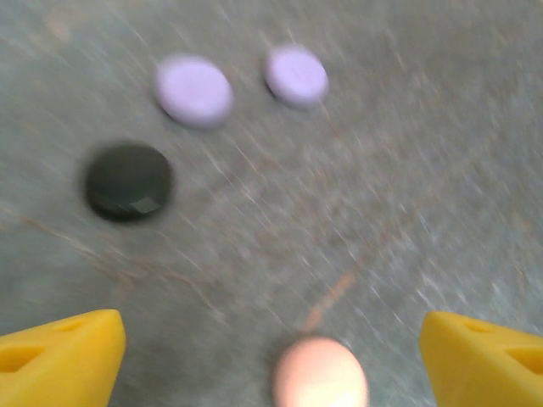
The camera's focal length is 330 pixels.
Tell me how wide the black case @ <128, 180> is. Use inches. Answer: I'd say 1.7 in.
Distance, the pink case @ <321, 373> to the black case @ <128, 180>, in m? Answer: Approximately 0.142 m.
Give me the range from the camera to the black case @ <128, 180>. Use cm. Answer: Estimated at 17.8 cm.
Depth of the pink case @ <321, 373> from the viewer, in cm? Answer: Looks like 16.7 cm.
